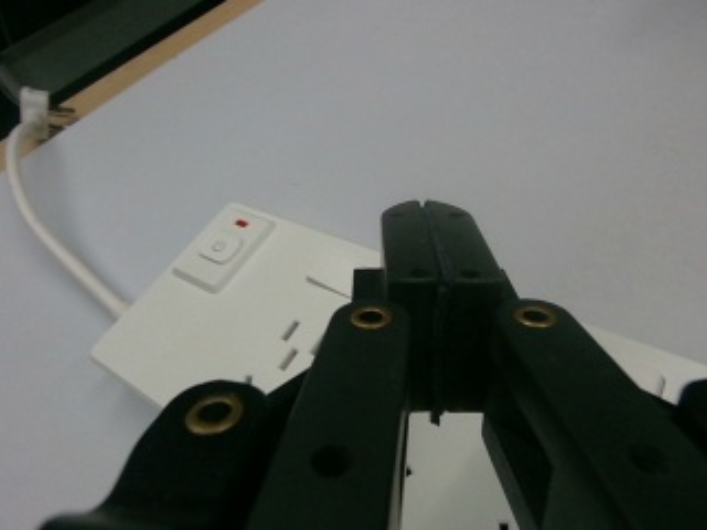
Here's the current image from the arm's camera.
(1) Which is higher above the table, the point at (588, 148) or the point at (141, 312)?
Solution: the point at (141, 312)
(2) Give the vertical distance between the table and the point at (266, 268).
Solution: 23 millimetres
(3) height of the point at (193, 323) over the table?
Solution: 24 millimetres
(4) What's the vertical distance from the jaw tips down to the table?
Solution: 69 millimetres
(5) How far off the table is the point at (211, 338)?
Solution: 24 millimetres
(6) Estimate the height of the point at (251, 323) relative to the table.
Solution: 23 millimetres
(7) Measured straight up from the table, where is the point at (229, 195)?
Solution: 0 millimetres
